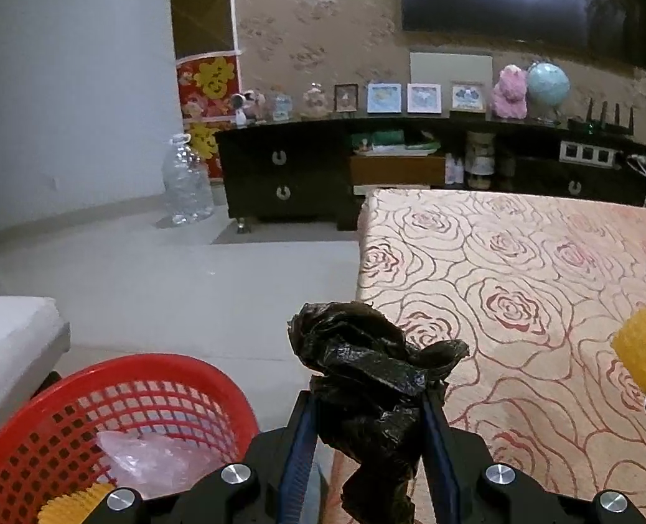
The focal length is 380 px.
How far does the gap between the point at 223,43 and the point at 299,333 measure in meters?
1.910

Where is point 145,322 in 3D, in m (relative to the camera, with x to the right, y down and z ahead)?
(-0.567, 0.175, 1.119)

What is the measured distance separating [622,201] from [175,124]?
2.109 metres

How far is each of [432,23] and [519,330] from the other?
150.9cm

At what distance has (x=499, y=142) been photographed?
1354mm

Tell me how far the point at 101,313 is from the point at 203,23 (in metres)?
1.405

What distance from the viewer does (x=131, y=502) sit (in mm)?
62

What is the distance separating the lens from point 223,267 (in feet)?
4.481

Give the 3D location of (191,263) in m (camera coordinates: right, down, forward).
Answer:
(-0.507, -0.004, 1.427)

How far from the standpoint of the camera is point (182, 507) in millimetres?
68

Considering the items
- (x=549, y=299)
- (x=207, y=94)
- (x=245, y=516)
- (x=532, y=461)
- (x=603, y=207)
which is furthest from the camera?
(x=207, y=94)

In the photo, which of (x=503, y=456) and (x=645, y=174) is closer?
(x=503, y=456)

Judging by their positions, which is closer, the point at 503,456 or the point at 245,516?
the point at 245,516

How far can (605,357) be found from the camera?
0.847ft

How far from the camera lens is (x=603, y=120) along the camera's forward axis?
3.900ft

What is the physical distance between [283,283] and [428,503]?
3.460ft

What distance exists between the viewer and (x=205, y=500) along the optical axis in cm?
6.5

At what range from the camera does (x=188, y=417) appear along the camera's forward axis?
9.44 inches

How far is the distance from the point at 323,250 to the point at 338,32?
1033 millimetres

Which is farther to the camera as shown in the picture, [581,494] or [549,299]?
[549,299]

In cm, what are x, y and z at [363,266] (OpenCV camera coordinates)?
(4.5, 0.5, 43.4)

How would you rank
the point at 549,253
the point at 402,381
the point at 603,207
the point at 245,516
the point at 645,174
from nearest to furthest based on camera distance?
the point at 245,516, the point at 402,381, the point at 549,253, the point at 603,207, the point at 645,174

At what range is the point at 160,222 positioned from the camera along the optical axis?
1.899 m
